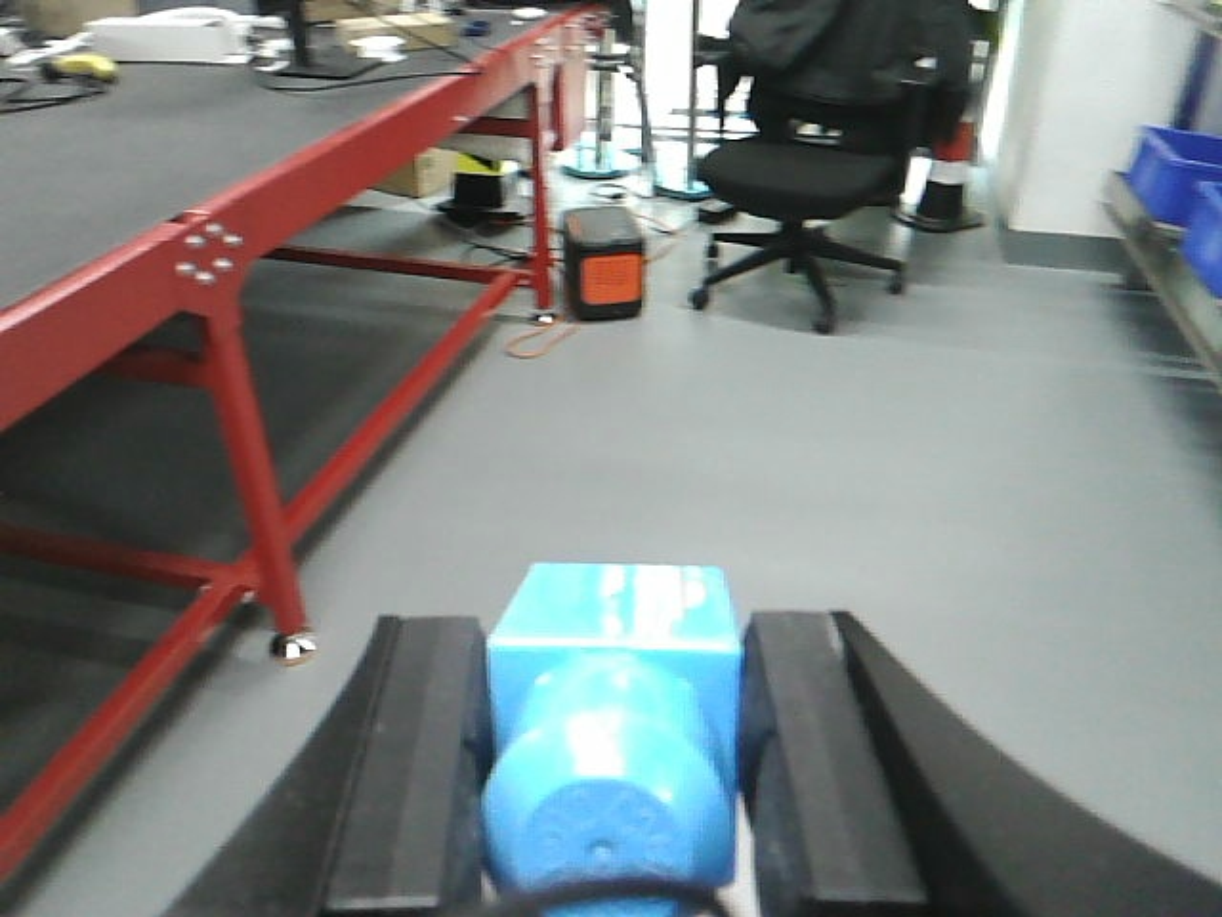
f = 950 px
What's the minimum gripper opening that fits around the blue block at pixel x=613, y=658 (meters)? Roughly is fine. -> 0.03 metres.
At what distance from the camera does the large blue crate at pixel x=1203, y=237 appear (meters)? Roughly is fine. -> 2.05 metres.
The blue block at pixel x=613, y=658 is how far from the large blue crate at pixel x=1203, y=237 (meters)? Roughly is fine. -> 2.37 metres.
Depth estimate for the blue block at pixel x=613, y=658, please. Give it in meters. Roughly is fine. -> 0.10 metres.
